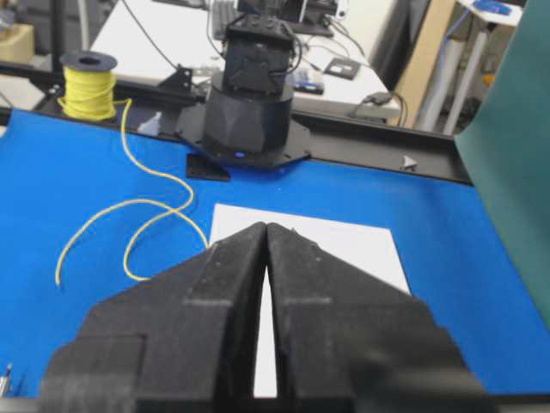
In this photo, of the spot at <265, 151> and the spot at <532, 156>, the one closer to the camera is the spot at <532, 156>.
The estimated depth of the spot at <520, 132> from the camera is 53.6cm.
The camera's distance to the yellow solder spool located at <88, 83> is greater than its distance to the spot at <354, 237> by 10.7cm.
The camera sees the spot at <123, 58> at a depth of 100.1cm.
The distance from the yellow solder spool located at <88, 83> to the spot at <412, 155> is 42.2cm.
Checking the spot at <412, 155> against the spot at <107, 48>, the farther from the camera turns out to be the spot at <107, 48>.
